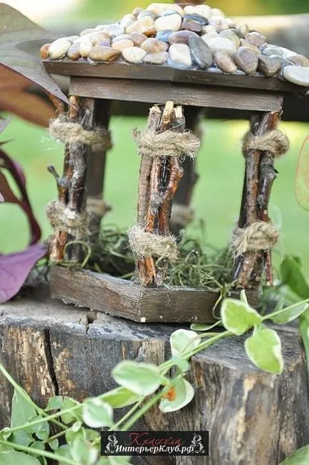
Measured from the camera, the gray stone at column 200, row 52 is 724 millimetres away.
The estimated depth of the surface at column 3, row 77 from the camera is 886 millimetres.
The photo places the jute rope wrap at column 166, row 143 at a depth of 732 millimetres.
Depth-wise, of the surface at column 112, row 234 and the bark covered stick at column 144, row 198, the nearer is the bark covered stick at column 144, row 198.
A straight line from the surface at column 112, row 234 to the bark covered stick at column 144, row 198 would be 177 millimetres long.
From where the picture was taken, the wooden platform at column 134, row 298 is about 770 millimetres away.
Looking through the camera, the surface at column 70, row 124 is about 795 millimetres away.
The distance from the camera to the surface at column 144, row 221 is 764 millimetres.
